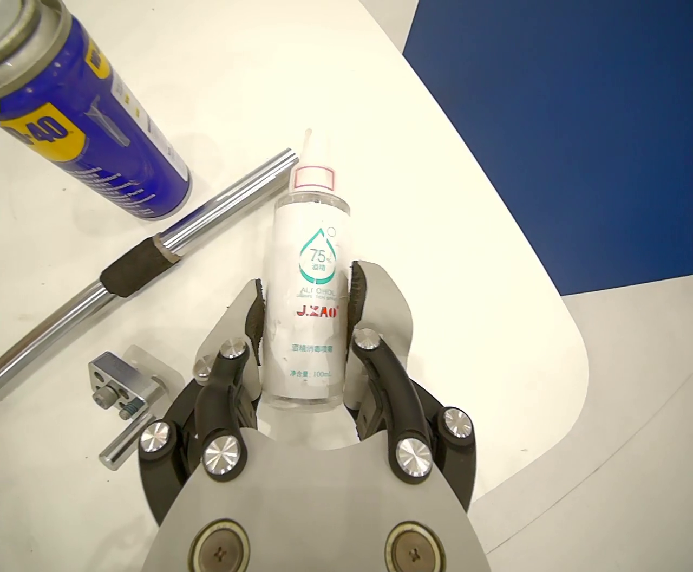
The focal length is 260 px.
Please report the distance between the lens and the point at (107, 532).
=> 0.124 m
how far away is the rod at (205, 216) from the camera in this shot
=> 0.142 m
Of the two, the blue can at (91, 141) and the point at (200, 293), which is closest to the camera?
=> the blue can at (91, 141)
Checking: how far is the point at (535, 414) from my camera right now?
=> 0.143 m
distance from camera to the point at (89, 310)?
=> 0.132 m
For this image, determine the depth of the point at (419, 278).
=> 0.153 m
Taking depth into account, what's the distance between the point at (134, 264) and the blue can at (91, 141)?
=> 0.059 m
